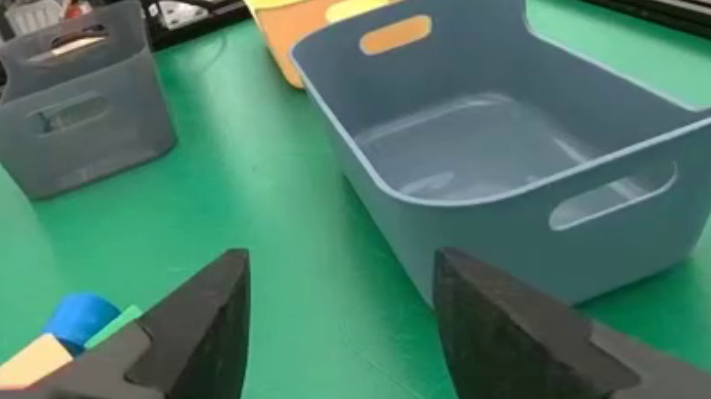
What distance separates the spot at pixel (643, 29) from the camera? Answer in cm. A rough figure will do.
41 cm
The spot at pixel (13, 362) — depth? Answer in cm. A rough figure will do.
22 cm
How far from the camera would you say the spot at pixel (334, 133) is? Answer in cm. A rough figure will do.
26 cm
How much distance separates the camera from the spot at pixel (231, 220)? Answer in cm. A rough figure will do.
33 cm
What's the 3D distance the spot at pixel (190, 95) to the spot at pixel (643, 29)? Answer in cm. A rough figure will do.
35 cm
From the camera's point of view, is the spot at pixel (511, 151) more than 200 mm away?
yes
